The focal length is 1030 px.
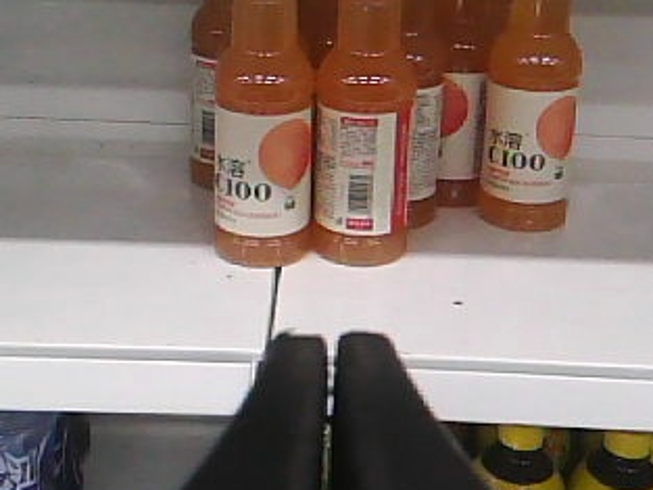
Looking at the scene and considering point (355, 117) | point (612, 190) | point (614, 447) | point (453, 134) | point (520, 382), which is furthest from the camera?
point (612, 190)

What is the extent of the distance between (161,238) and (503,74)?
10.06 inches

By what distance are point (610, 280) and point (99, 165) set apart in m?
0.396

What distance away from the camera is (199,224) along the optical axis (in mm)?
717

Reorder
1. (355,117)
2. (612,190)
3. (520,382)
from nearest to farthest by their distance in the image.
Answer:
(520,382) < (355,117) < (612,190)

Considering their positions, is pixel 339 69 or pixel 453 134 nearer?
pixel 339 69

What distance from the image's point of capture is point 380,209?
65.3cm

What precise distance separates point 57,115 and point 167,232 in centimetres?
21.7

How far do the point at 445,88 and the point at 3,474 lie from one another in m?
0.416

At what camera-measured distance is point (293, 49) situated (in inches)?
24.42

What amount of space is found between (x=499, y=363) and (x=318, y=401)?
0.480 m

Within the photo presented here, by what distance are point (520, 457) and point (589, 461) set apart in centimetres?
4.6

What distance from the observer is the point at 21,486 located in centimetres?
77.3

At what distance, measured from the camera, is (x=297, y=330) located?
1.944 ft

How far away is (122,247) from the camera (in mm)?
680

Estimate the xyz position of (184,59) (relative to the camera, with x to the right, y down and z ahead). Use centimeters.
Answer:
(-11.6, -15.3, 84.2)

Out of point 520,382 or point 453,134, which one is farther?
point 453,134

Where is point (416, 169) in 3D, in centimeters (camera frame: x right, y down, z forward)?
(6.2, -5.1, 70.1)

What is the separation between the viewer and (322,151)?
0.645 metres

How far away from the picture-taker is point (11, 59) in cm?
84.3

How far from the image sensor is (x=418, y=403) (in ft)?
0.327

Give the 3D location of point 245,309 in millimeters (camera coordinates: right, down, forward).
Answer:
(-47, 38, 612)

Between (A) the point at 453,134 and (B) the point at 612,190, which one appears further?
(B) the point at 612,190
